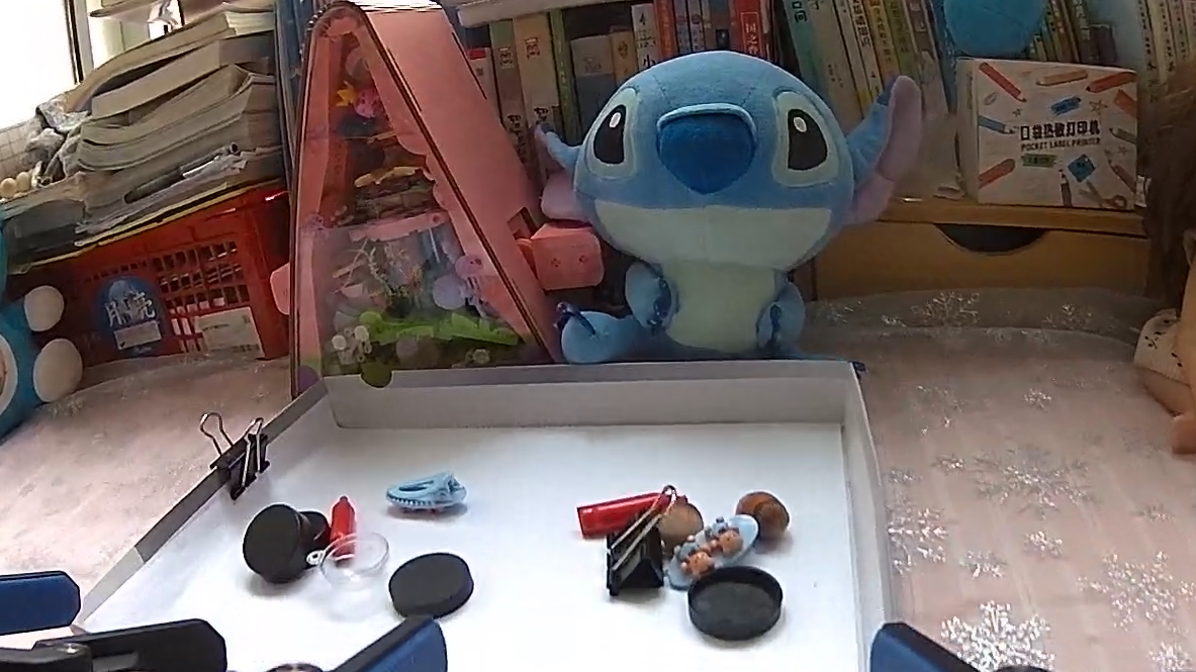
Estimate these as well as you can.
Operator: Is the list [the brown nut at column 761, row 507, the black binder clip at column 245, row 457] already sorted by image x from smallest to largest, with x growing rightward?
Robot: No.
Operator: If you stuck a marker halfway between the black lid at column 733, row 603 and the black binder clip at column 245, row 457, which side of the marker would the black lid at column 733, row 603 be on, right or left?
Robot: Right.
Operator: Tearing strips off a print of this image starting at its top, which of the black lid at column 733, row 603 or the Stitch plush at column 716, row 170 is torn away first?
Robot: The Stitch plush.
